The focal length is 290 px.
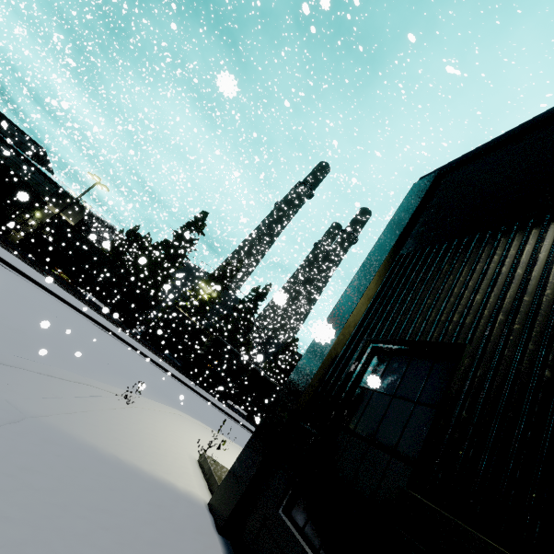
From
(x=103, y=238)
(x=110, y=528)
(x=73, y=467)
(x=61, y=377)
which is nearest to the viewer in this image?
(x=110, y=528)

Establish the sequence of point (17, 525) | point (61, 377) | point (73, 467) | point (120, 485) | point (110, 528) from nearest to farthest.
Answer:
point (17, 525), point (110, 528), point (73, 467), point (120, 485), point (61, 377)

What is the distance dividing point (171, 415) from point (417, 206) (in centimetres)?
819

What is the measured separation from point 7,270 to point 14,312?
7977 millimetres

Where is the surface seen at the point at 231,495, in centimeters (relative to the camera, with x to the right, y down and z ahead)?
(-63, 303, 403)

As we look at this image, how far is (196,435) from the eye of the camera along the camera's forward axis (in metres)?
8.06

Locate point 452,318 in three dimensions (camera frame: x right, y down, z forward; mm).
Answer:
(2113, 512, 3559)

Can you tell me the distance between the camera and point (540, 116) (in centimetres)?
502

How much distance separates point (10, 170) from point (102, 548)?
29078mm

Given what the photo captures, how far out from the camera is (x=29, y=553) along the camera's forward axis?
69.5 inches

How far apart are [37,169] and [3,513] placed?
41871 millimetres

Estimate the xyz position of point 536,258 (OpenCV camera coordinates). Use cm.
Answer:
(286, -20, 327)

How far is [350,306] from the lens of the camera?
5.26 m

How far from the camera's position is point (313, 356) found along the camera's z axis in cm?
501

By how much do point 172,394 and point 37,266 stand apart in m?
15.8

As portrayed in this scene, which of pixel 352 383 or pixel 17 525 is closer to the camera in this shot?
pixel 17 525

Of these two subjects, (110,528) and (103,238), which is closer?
(110,528)

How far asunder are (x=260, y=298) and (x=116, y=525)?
136ft

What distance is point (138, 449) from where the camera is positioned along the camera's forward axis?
4391 millimetres

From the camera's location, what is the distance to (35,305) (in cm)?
1041

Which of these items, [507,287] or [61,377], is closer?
[507,287]

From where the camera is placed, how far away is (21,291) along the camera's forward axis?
11.1 meters

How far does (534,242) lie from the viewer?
3.45m
